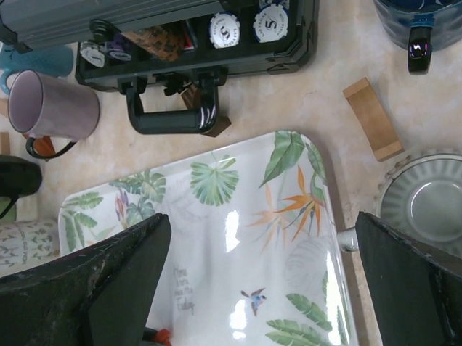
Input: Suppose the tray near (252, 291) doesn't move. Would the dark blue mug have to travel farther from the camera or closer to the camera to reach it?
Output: farther
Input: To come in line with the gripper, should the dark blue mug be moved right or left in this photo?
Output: left
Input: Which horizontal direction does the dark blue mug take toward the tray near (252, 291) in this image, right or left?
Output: left
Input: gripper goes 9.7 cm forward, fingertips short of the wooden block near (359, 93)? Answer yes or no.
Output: Yes.
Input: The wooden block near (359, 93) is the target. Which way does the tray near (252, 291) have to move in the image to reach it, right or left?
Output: right
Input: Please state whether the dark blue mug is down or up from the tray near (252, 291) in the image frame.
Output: up
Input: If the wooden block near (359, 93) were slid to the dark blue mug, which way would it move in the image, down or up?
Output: up
